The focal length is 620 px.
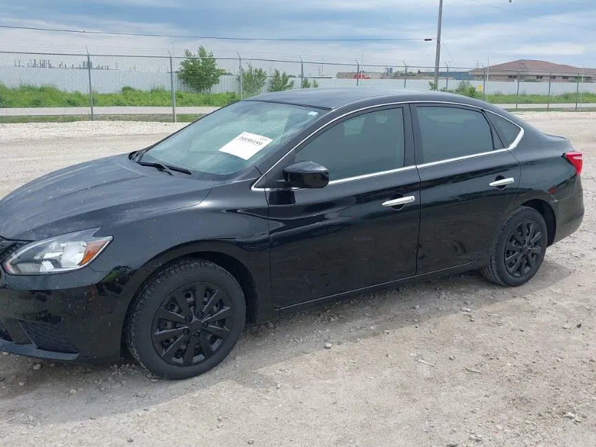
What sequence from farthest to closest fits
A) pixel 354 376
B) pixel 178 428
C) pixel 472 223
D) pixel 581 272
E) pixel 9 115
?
pixel 9 115 → pixel 581 272 → pixel 472 223 → pixel 354 376 → pixel 178 428

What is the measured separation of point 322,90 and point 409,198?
1.21 meters

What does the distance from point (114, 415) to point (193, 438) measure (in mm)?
499

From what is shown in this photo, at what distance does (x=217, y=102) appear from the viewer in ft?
97.2

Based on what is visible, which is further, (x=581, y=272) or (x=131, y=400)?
(x=581, y=272)

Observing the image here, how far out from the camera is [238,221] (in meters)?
3.74

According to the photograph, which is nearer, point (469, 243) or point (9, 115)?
point (469, 243)

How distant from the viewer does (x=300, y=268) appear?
13.2 ft

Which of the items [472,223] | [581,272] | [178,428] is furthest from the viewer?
[581,272]

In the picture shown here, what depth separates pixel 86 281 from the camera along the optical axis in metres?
3.29

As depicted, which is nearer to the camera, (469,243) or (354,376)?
(354,376)

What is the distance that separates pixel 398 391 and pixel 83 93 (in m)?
30.8

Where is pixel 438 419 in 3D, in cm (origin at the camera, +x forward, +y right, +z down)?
(342, 76, 107)

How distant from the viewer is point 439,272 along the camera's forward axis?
4.84m

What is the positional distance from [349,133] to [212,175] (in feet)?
3.37

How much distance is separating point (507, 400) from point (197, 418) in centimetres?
177

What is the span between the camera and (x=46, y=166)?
10.5 meters

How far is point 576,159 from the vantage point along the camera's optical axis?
5.63 m

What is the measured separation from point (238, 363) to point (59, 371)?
109cm

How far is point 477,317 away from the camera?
4.80 metres

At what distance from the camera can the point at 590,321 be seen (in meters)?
4.77

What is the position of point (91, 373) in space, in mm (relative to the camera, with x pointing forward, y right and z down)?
(3764, -1255, 913)

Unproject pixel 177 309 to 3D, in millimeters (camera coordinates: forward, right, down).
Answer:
(3577, -693, 495)
